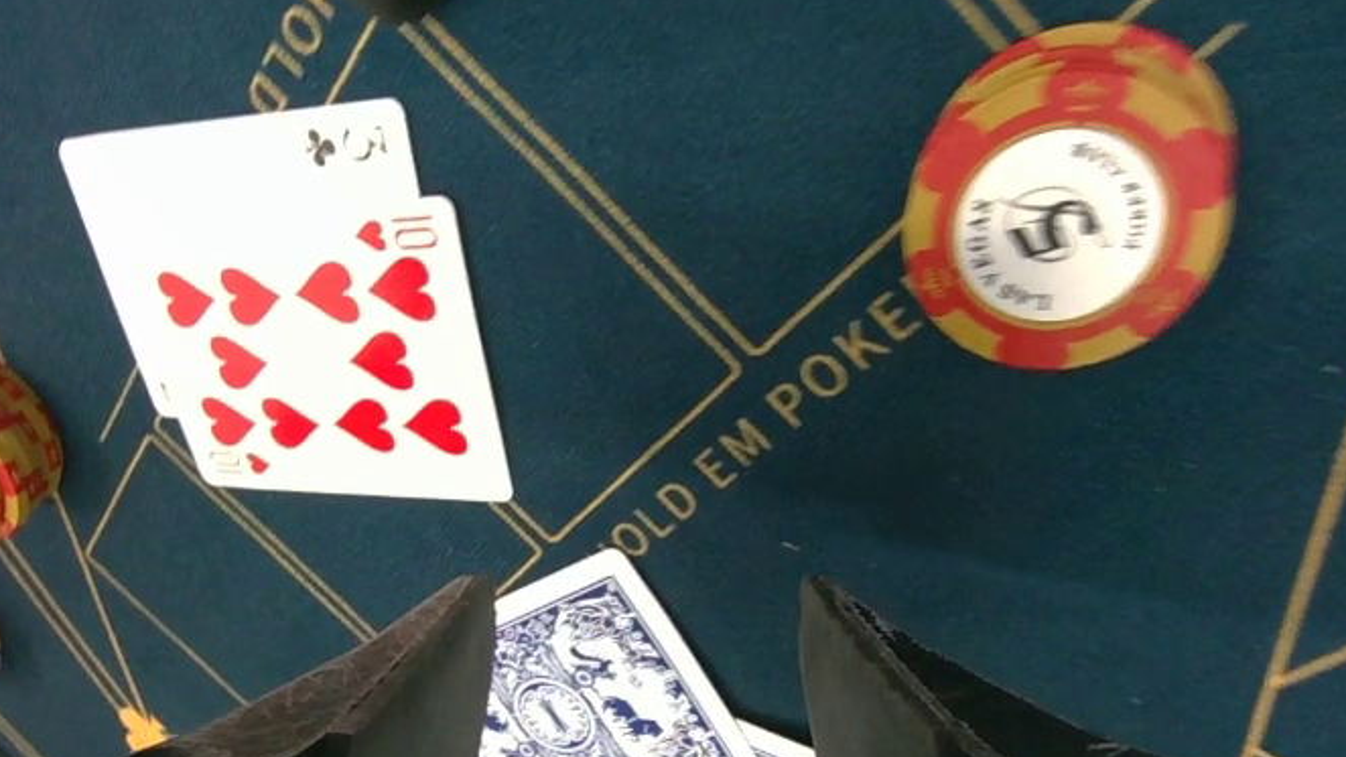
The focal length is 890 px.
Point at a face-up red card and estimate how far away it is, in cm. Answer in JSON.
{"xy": [331, 374], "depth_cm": 18.9}
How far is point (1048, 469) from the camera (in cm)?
14.7
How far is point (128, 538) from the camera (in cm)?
24.1
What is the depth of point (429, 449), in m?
0.190
